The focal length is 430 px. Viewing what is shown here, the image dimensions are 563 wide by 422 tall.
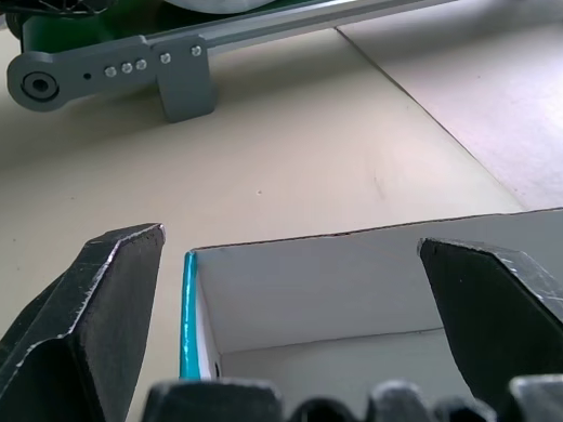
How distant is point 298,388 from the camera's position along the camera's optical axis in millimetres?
183

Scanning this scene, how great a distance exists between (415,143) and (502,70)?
0.480 ft

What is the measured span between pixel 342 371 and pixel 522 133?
0.247 metres

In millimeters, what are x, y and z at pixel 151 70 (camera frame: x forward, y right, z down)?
(280, -85, -92)

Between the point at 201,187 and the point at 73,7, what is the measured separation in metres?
0.134

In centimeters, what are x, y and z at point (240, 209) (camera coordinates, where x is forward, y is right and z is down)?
(25.8, -2.4, -0.1)

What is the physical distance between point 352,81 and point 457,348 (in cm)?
31.4

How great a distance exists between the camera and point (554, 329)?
0.206 feet

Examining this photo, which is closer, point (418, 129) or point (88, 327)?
point (88, 327)

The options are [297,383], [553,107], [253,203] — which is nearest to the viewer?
[297,383]

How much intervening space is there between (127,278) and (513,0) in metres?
0.542

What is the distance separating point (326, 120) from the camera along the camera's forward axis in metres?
0.329

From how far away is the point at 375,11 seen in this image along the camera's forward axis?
32.9cm

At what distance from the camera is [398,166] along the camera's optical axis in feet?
0.969

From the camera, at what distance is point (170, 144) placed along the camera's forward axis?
0.301 m

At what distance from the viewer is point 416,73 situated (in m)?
0.385

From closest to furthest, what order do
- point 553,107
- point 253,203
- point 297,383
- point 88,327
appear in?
point 88,327
point 297,383
point 253,203
point 553,107

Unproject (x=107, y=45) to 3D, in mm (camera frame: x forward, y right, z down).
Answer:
(260, -107, -101)

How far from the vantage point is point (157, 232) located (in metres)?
0.100

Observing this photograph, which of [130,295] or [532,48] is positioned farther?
[532,48]

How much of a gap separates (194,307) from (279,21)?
236mm

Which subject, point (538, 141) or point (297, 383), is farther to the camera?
point (538, 141)

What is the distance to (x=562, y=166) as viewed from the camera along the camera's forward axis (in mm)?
305
